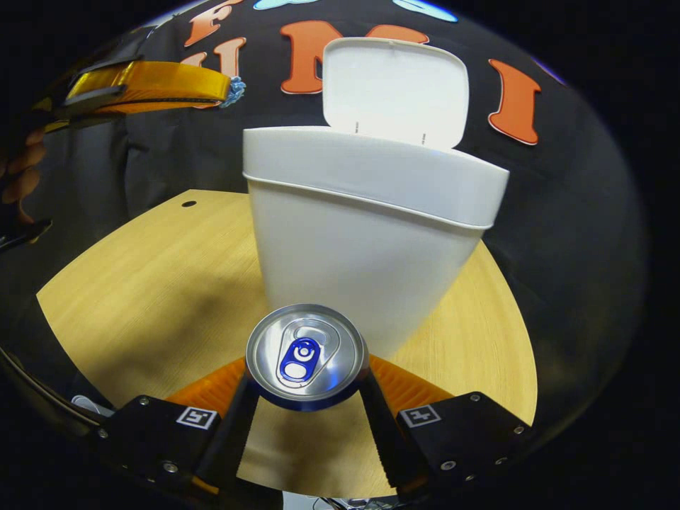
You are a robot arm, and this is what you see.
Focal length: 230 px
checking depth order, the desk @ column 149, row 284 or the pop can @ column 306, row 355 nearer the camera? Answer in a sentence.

Of the desk @ column 149, row 284 and the pop can @ column 306, row 355, nearest the camera position is the pop can.

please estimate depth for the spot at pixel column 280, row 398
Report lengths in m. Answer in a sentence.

The depth of the spot at pixel column 280, row 398 is 0.087 metres.

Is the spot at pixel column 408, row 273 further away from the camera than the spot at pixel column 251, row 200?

No

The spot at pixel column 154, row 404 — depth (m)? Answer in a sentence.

The spot at pixel column 154, row 404 is at a depth of 0.048 metres.

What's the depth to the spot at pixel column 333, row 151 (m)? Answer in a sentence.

The camera sees the spot at pixel column 333, row 151 at a depth of 0.123 metres.

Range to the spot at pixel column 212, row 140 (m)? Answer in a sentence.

From the viewpoint of this photo, the spot at pixel column 212, row 140 is 0.576 metres away.

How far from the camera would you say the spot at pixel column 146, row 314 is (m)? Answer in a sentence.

The estimated depth of the spot at pixel column 146, row 314 from the camera is 0.263 metres.

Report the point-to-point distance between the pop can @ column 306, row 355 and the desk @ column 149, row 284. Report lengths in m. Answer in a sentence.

A string stretched from the pop can @ column 306, row 355 to the desk @ column 149, row 284 would measure 0.411 metres.

